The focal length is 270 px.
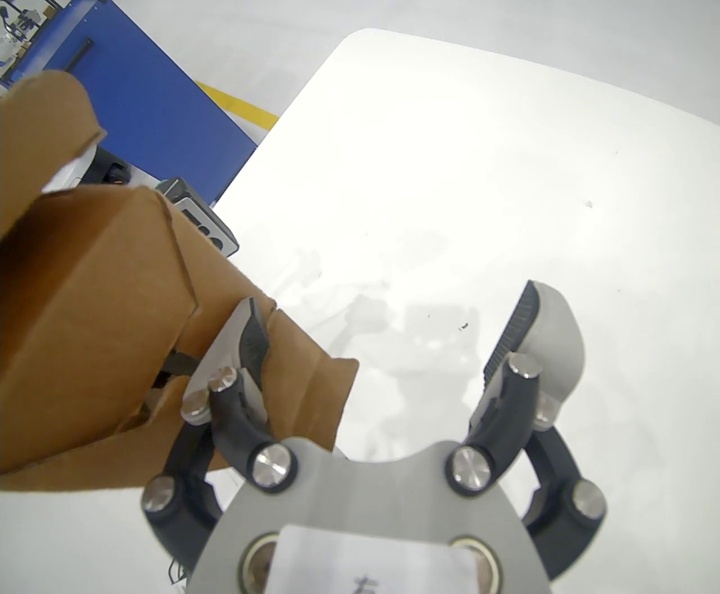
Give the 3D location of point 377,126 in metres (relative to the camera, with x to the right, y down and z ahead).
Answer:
(0.015, -0.247, 0.429)

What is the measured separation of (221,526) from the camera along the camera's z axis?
1.94 inches

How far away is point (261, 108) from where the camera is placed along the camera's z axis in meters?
1.579

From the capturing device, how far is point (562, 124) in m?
0.342

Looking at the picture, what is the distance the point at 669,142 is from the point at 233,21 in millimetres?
2847

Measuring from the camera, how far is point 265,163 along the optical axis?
48.4 cm

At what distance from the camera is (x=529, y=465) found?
265 mm

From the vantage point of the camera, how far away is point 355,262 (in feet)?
1.242

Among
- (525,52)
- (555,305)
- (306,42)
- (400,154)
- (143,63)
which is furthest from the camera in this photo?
(306,42)

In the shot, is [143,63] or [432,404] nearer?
[432,404]

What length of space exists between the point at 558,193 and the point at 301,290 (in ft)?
1.154

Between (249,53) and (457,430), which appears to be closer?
(457,430)

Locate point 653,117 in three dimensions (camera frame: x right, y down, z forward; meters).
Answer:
(0.344, -0.200, 0.309)

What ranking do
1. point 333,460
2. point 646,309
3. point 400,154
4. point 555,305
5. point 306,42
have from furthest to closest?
point 306,42
point 400,154
point 646,309
point 555,305
point 333,460

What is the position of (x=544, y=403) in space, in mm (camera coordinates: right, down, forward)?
(48, 33, 73)

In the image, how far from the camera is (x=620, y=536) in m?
0.227

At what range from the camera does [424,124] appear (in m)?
0.404

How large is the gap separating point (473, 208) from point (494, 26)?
5.011 feet

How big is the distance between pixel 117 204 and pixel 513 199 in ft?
1.234

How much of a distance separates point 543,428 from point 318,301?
32.9 centimetres

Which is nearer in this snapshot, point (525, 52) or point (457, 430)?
point (457, 430)

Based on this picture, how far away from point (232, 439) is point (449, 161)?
1.319 feet

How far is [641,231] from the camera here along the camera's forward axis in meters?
0.289
